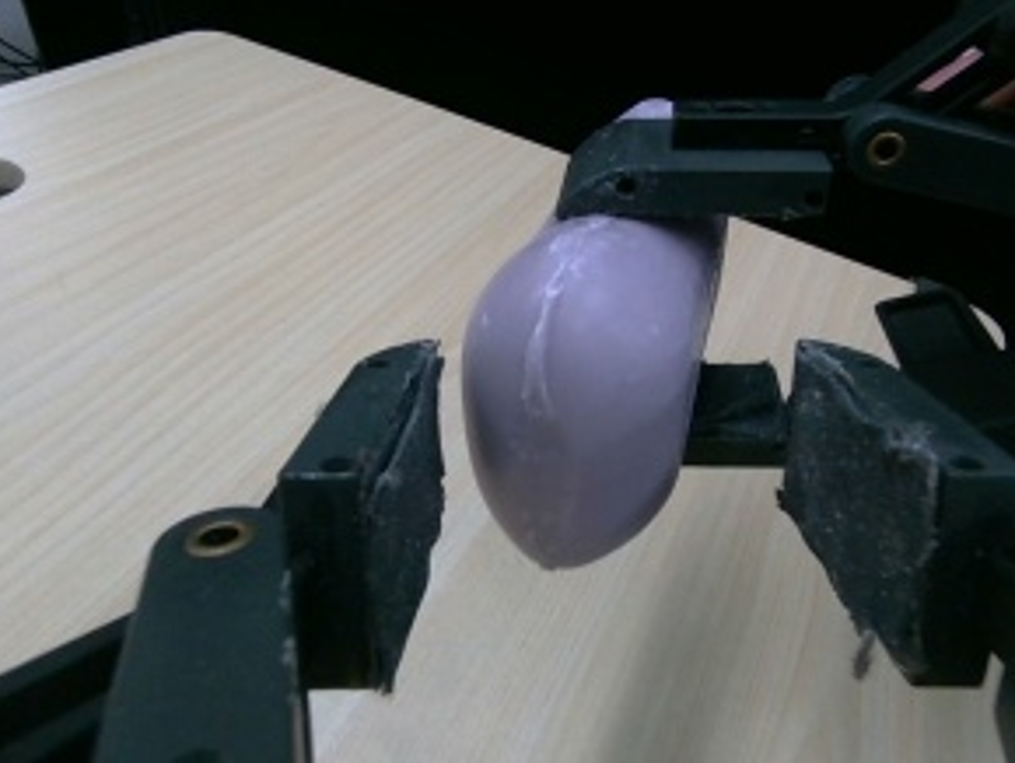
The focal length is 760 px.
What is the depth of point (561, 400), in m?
0.107
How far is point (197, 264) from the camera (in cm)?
36.5
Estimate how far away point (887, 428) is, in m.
0.079
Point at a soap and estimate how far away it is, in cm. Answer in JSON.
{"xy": [586, 383], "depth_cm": 10.7}
